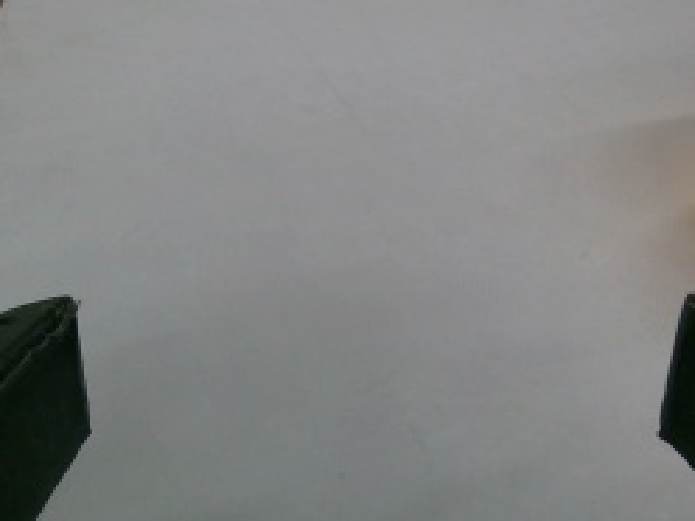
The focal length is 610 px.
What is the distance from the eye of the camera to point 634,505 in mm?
132

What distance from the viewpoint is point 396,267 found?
17.9 cm

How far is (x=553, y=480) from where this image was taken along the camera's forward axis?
0.135 metres

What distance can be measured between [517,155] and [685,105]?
0.295 ft

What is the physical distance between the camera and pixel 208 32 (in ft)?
0.926

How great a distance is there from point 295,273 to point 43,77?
0.153 metres

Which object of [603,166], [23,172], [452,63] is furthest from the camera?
[452,63]

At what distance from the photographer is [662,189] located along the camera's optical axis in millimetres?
217

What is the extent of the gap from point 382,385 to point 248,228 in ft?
0.223

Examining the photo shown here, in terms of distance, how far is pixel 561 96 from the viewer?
259 millimetres

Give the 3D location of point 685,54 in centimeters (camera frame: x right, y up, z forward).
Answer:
(15.8, 9.7, 29.7)

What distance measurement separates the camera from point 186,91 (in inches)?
9.56

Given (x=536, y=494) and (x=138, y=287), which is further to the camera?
(x=138, y=287)

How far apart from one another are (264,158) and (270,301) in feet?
0.222

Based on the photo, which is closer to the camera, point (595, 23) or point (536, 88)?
point (536, 88)

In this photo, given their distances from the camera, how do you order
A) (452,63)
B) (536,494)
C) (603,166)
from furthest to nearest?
(452,63) > (603,166) > (536,494)

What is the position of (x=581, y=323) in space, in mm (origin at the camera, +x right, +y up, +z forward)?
(63, -17, 169)

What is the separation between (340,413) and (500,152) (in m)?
0.126

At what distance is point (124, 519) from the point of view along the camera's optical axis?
0.395 feet

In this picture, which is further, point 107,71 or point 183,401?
point 107,71

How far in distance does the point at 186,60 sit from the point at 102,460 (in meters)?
0.187

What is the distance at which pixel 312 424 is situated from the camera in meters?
0.140

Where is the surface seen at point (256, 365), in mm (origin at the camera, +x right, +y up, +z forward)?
(-23, -26, 150)
